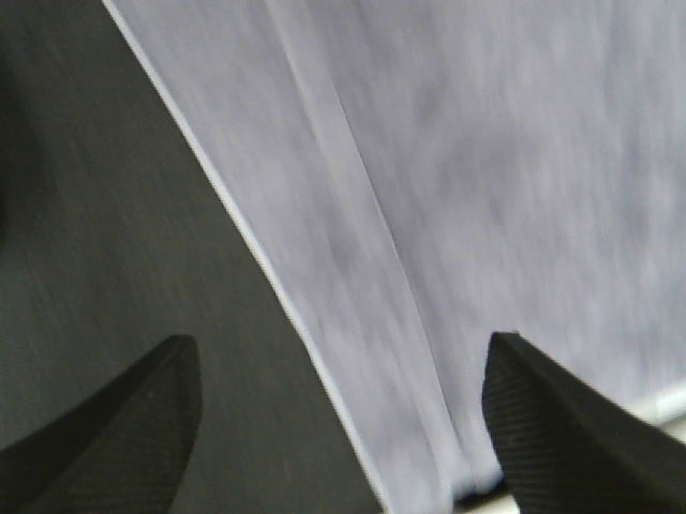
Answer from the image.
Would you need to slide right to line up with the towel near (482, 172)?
yes
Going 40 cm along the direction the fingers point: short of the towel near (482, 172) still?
no
